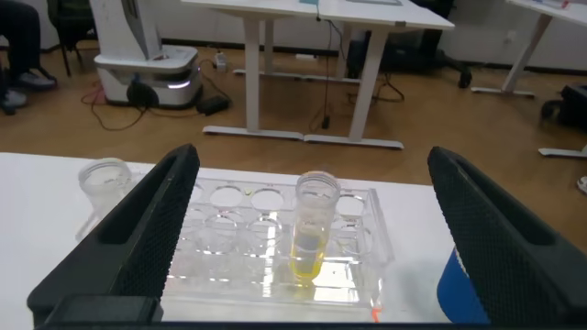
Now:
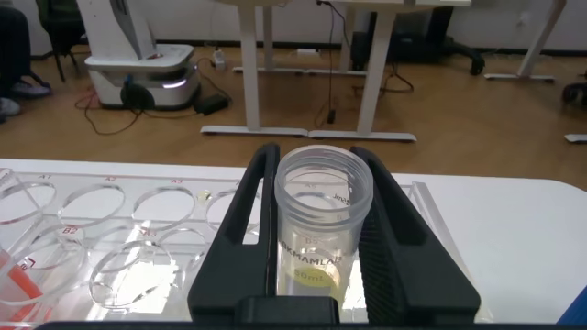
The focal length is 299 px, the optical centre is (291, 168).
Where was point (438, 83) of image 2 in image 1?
[428, 94]
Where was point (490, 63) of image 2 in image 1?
[477, 77]
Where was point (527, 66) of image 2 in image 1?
[511, 82]
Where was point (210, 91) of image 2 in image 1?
[211, 92]
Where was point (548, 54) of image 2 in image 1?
[533, 70]
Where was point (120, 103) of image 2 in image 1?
[126, 100]
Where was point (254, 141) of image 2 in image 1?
[252, 142]
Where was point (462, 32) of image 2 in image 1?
[453, 45]
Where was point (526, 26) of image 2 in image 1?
[513, 43]
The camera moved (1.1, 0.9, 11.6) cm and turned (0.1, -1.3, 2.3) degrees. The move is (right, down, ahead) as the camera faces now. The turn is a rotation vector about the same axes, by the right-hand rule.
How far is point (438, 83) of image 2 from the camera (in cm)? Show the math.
Same point in image 1: (428, 94)
Lens distortion: small
Corrected for the turn = (428, 94) rotated by (-0.1, 1.3, -2.3) degrees = (433, 88)
Disparity in x = 433 - 438 = -5 px, too small to triangulate
Depth: about 231.2 cm
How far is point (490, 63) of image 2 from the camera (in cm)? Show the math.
Same point in image 1: (477, 77)
Lens distortion: small
Corrected for the turn = (477, 77) rotated by (-0.1, 1.3, -2.3) degrees = (483, 69)
Disparity in x = 483 - 490 = -7 px, too small to triangulate
Depth: about 271.9 cm
